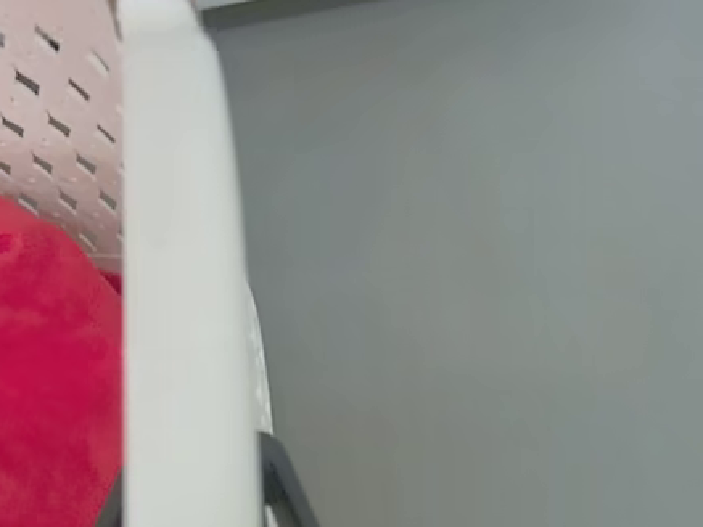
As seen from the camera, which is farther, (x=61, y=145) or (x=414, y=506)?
(x=414, y=506)

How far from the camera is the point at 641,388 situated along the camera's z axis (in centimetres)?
21.0

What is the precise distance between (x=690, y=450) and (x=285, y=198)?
4.79 inches

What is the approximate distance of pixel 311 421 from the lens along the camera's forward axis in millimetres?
216

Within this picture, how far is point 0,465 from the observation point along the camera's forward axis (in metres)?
0.157

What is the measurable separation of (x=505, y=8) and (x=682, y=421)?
121 mm

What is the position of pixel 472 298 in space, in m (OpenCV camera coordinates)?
(0.031, 0.010, 0.220)

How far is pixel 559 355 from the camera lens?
21.4cm

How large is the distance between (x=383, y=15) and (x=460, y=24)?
0.88 inches

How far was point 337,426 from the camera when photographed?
0.705ft

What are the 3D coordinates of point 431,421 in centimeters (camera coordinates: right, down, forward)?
(2.0, 4.2, 21.3)

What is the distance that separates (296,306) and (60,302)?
75mm

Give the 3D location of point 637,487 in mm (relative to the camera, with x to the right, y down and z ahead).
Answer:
(68, 55, 204)

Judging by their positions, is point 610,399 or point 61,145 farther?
point 610,399

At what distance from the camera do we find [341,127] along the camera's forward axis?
0.777 ft

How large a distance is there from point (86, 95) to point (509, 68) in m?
0.129

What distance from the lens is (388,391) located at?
8.50 inches

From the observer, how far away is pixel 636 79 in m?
0.232

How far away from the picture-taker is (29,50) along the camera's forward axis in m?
0.140

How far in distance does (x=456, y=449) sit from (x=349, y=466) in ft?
0.091
